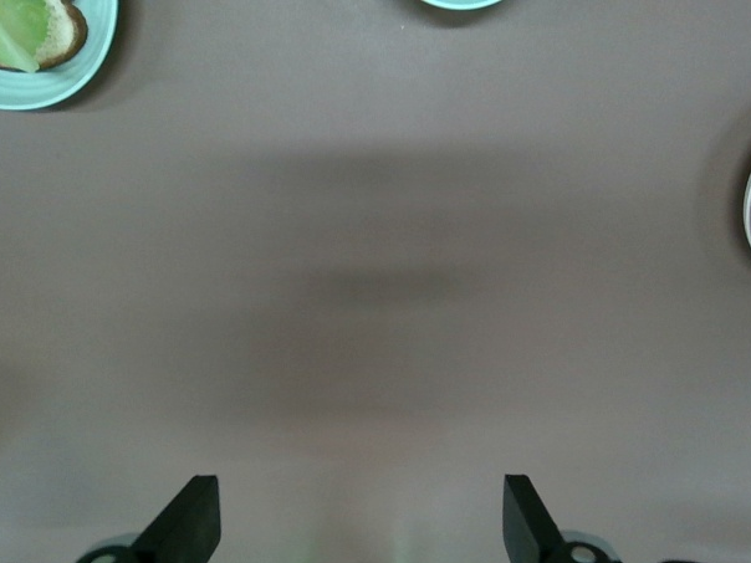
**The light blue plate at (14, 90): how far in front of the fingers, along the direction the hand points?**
23.3 centimeters

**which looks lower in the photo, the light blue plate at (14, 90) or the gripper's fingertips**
The gripper's fingertips

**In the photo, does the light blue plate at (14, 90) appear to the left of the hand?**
Yep

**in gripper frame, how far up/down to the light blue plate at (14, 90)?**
21.2 centimeters up

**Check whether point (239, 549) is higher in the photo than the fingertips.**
Nope

